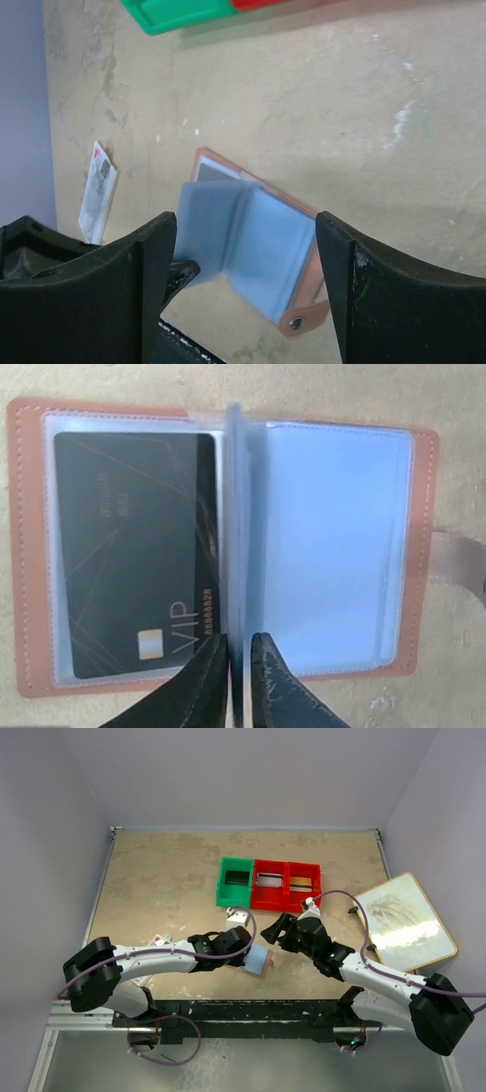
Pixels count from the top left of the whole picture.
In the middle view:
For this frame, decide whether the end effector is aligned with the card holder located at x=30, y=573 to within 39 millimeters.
no

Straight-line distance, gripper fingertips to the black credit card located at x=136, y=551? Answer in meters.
The fingertips are 0.055 meters from the black credit card located at x=136, y=551.

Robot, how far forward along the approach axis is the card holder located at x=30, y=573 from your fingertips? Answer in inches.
1.3 inches forward.

